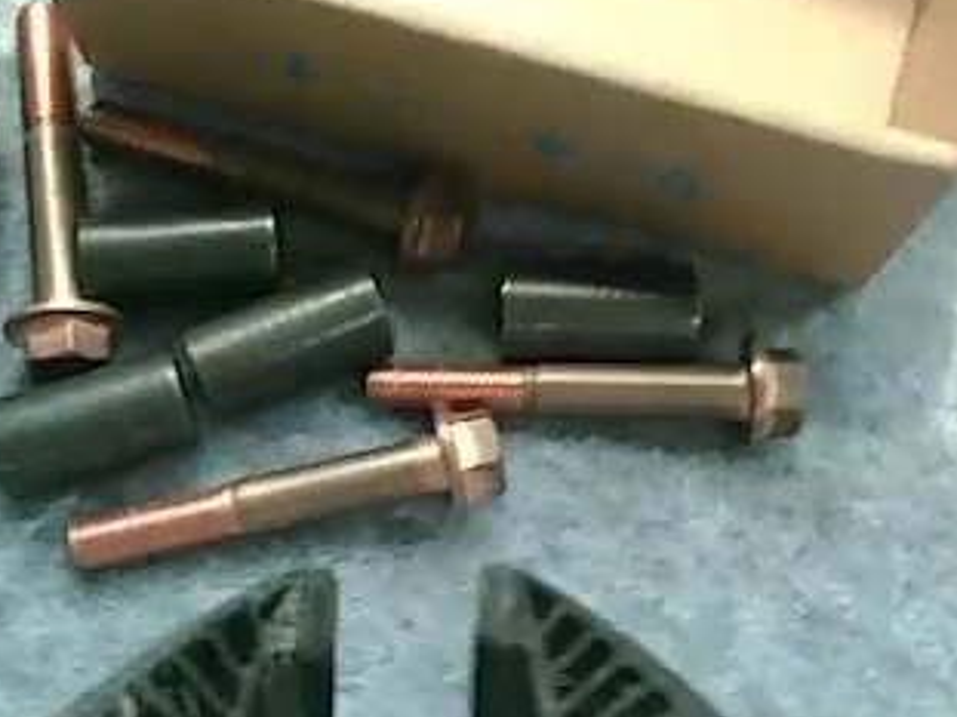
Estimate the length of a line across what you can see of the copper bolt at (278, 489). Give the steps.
Actual size: about 7.3 cm
Endpoints: (68, 526), (499, 451)
Apparent size = sqrt((499 - 68)^2 + (526 - 451)^2) = 437 px
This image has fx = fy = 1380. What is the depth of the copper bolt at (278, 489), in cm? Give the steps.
Depth = focal length * actual size / apparent size = 1380 * 7.3 / 437 = 23.1 cm
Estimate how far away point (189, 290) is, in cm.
24.5
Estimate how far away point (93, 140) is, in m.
0.26
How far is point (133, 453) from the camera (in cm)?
23.4
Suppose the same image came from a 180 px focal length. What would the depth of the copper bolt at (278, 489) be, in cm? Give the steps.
Depth = focal length * actual size / apparent size = 180 * 7.3 / 437 = 3.0 cm
